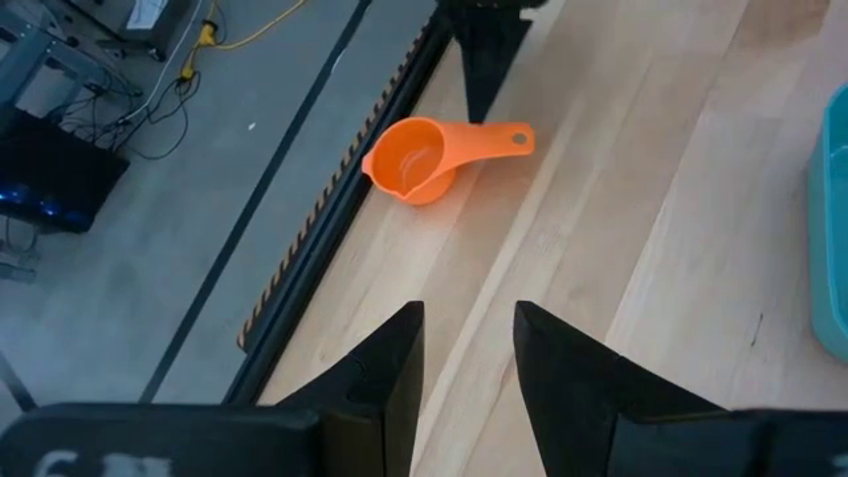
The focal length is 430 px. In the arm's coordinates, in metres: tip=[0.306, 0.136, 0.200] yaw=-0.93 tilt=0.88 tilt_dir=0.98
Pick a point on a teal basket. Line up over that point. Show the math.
Teal basket: pixel (826, 296)
Spot straight below the gripper: (564, 403)
Error right in the picture ≈ 0.135 m
Error up in the picture ≈ 0.038 m
Picture right, in the arm's axes = (cos(yaw), sin(yaw)) = (cos(-0.93), sin(-0.93)) = (0.598, -0.802)
Picture up, in the arm's axes = (-sin(yaw), cos(yaw)) = (0.802, 0.598)
Move = error right × picture right + error up × picture up = 0.135 × (0.598, -0.802) + 0.038 × (0.802, 0.598) = (0.111, -0.086) m
New position = tip + move = (0.306, 0.136) + (0.111, -0.086) = (0.417, 0.050) m
Length of the move = √(0.111² + (-0.086)²) = 0.140 m
Lined up before moving (within 0.02 m)? 0.140 ≥ 0.02, so no
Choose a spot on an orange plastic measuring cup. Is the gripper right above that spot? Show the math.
Orange plastic measuring cup: pixel (425, 146)
Spot straight below the gripper: (564, 403)
Error right in the picture ≈ -0.085 m
Error up in the picture ≈ 0.218 m
Picture right, in the arm's axes = (cos(yaw), sin(yaw)) = (cos(-0.93), sin(-0.93)) = (0.598, -0.802)
Picture up, in the arm's axes = (-sin(yaw), cos(yaw)) = (0.802, 0.598)
Move = error right × picture right + error up × picture up = -0.085 × (0.598, -0.802) + 0.218 × (0.802, 0.598) = (0.124, 0.199) m
New position = tip + move = (0.306, 0.136) + (0.124, 0.199) = (0.430, 0.335) m
Length of the move = √(0.124² + 0.199²) = 0.234 m
Lined up (within 0.02 m)? 0.234 ≥ 0.02, so no
